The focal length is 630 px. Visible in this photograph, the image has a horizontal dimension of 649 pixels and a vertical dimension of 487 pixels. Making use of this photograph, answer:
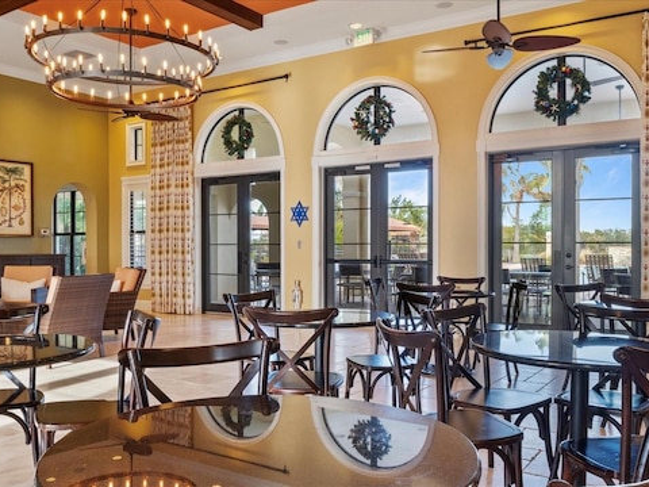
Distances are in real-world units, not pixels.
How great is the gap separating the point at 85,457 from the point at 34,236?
10.7 metres

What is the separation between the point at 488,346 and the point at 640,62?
18.1 feet

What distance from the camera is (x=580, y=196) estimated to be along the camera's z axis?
24.6 feet

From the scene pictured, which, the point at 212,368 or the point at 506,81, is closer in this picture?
the point at 212,368

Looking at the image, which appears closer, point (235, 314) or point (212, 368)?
point (235, 314)

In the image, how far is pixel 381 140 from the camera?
9022 mm

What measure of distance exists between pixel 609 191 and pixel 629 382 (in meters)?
5.78

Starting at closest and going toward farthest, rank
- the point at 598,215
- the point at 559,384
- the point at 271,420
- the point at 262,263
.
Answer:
the point at 271,420
the point at 559,384
the point at 598,215
the point at 262,263

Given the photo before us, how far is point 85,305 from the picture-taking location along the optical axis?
6474 millimetres

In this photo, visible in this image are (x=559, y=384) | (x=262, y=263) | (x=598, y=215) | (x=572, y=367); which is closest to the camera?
(x=572, y=367)

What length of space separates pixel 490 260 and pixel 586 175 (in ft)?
5.11

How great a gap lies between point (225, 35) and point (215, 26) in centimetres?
28

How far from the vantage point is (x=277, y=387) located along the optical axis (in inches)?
139

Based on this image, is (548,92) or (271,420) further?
(548,92)

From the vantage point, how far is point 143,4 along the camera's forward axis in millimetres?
7970

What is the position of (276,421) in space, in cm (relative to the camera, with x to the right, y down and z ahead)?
(-14, 51, 179)

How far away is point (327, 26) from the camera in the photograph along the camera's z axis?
8625 millimetres

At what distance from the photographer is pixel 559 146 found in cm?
758

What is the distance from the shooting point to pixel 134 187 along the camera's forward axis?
11.9m

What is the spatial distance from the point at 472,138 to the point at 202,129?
4.91m

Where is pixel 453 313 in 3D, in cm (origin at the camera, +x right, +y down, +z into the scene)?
(67, 36, 323)

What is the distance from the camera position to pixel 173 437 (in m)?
1.62

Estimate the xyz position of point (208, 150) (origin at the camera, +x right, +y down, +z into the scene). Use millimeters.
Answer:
(-2028, -1624, 10997)
